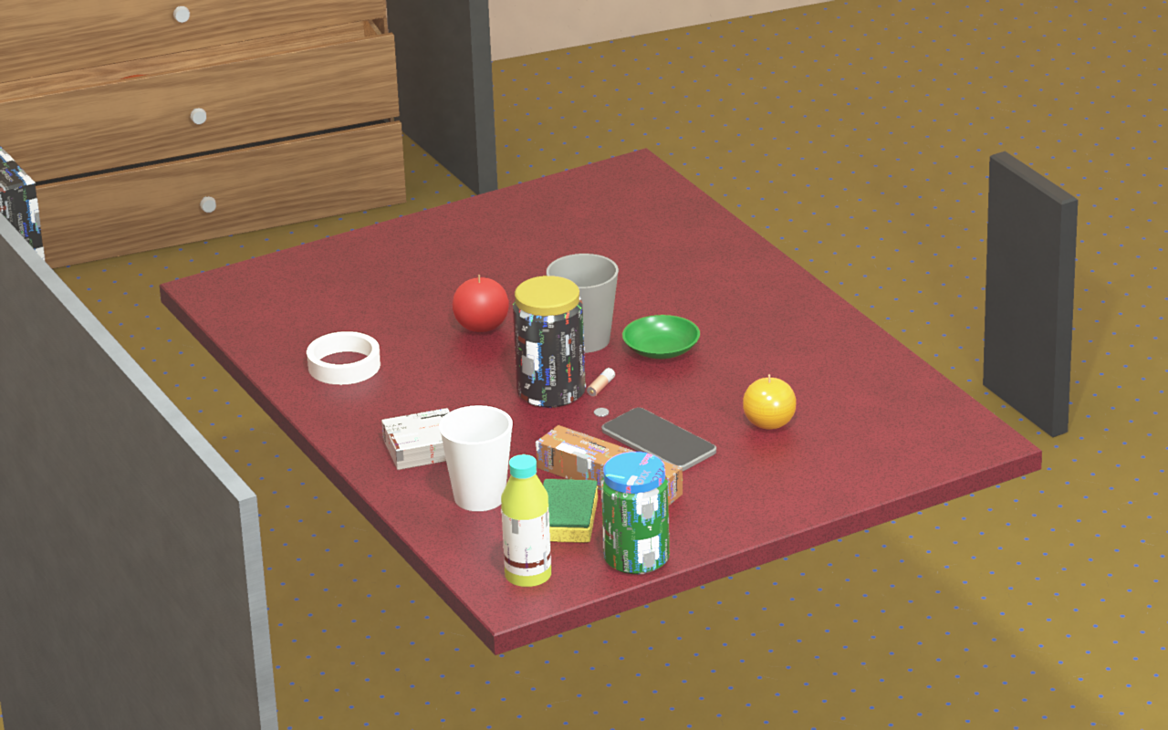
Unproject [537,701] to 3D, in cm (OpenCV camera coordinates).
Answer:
(-6.7, 47.7, 497.5)

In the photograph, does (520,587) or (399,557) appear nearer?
(520,587)

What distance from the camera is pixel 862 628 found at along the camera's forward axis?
5.11m

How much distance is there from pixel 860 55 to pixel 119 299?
1.61m

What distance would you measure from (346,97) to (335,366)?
1.80 m

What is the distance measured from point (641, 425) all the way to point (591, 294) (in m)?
0.21

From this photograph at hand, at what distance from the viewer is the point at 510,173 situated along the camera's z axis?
6.39 m

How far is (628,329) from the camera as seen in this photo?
177.11 inches

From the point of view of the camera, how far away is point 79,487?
13.819 ft

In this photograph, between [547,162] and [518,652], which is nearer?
[518,652]

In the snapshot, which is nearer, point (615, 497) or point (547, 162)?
point (615, 497)

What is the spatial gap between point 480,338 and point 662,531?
1.950 feet

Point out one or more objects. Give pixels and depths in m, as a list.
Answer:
- cup [476, 454]: 4.122 m

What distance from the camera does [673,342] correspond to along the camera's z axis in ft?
14.76

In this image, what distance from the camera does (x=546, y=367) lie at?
4340 millimetres

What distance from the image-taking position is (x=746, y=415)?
4303mm

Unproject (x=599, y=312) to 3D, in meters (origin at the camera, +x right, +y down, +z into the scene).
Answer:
(0.020, -0.067, 4.460)

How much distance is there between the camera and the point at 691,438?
168.75 inches
